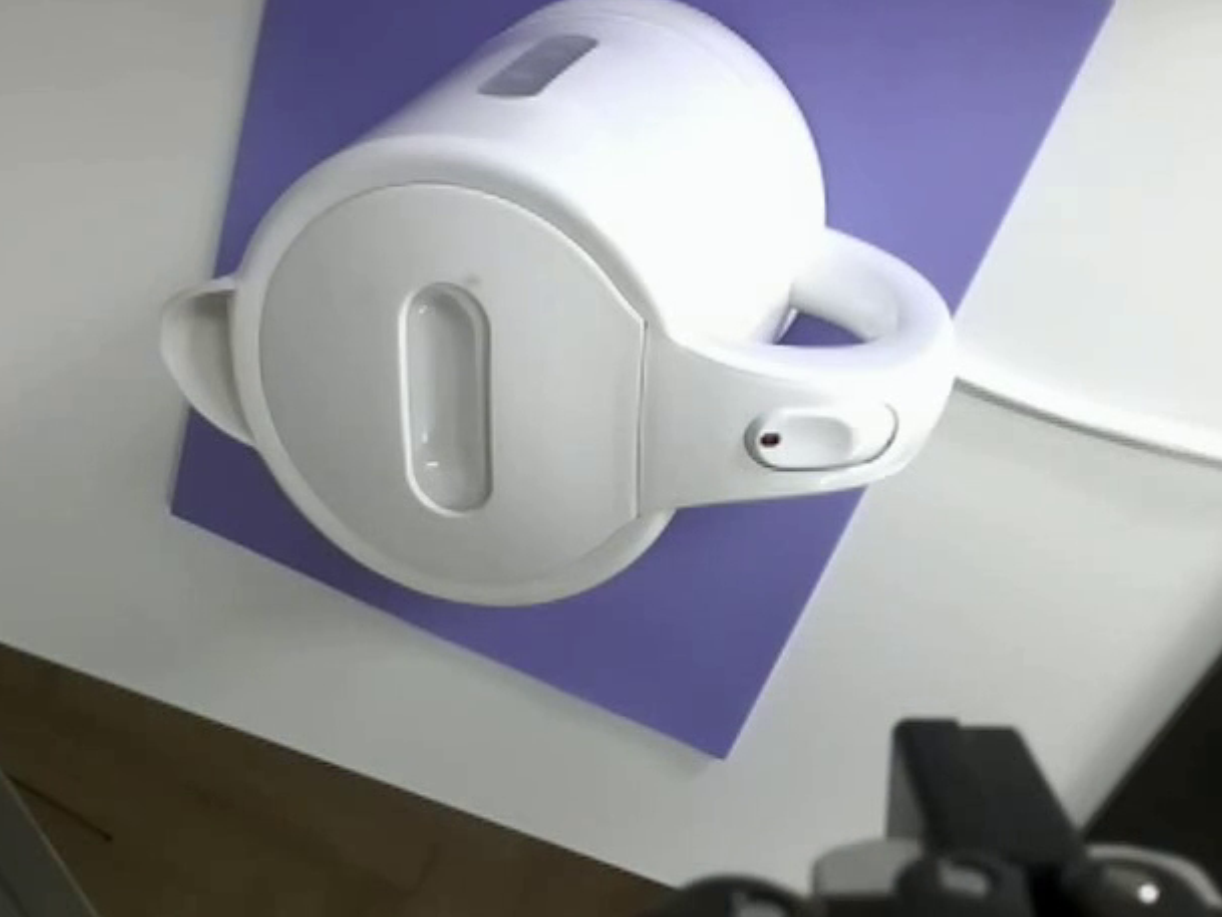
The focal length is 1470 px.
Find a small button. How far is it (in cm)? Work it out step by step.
Position in the image: (821, 438)
Opposite edges: (747, 441), (895, 435)
Size in pixels = √((895 − 747)² + (441 − 435)²) = 148 px
True size ≈ 3.7 cm
Distance = focal length × true size / size in pixels = 1470 × 3.7 / 148 = 36.8 cm
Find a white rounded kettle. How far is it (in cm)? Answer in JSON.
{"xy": [482, 354], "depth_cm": 35.3}
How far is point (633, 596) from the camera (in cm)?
59.3
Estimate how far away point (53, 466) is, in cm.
62.5
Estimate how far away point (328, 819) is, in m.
1.787
